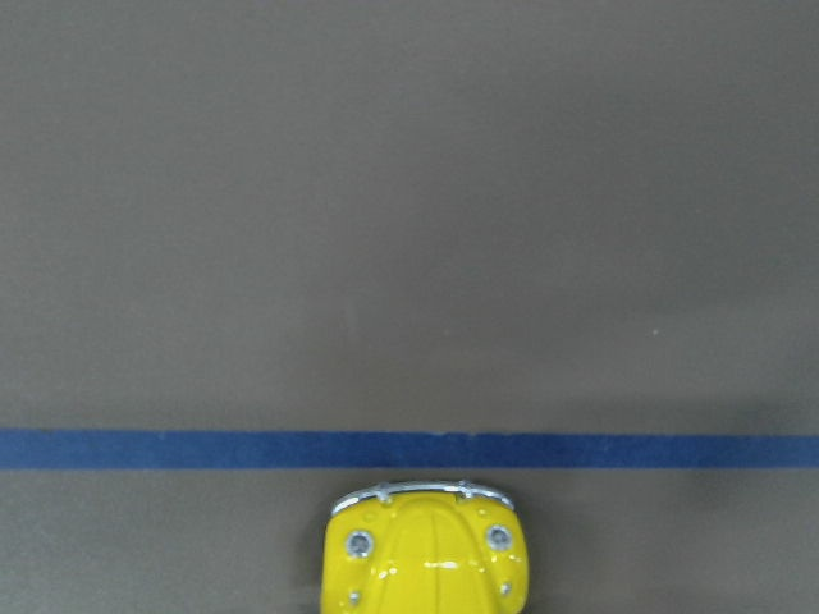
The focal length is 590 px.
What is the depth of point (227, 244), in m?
0.126
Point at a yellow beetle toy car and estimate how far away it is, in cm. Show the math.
Position in the image: (411, 546)
Opposite edges: (325, 547), (525, 547)
Span in pixels = 525 - 325 = 200 px
True span ≈ 4.7 cm
Distance = focal length · true span / span in pixels = 590 · 4.7 / 200 = 13.9 cm
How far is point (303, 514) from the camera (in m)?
0.149
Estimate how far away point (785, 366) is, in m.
0.158
